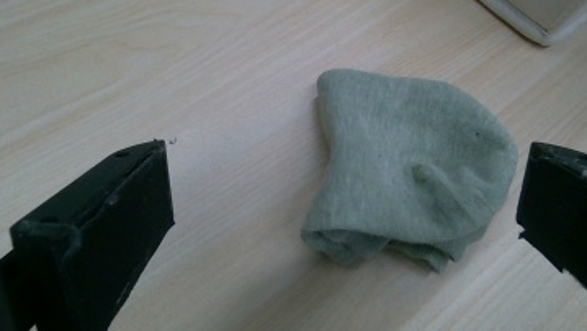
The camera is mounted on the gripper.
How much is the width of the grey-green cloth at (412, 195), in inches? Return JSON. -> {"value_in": 2.6}
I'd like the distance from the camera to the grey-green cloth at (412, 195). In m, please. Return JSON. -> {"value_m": 0.135}
